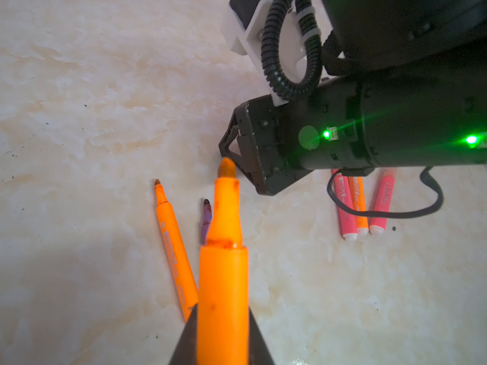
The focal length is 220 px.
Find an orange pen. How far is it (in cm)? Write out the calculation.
Location: (222, 323)
Edge pixels: (199, 272), (248, 273)
Apparent span = sqrt((248 - 199)^2 + (273 - 272)^2) = 49 px
Real span: about 1.4 cm
Distance = focal length * real span / apparent span = 220 * 1.4 / 49 = 6.3 cm
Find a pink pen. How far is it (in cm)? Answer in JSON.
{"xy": [385, 194], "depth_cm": 30.3}
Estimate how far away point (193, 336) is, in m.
0.066
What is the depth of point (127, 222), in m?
0.196
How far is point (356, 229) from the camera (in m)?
0.259
